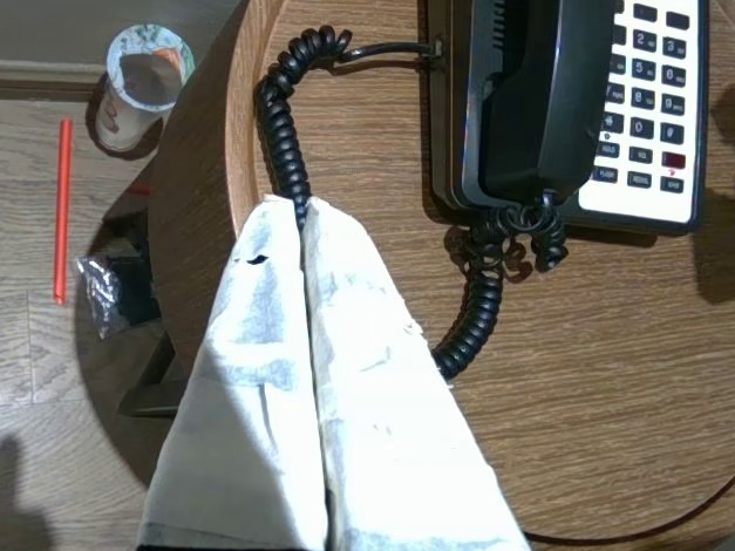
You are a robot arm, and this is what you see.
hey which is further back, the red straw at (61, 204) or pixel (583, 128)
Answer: red straw at (61, 204)
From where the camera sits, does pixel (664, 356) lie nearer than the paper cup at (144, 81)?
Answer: yep
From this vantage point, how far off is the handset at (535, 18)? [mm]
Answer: 350
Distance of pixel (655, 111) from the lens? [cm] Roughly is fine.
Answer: 42
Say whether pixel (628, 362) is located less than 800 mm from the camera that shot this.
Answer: yep
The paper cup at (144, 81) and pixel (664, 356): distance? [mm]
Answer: 568
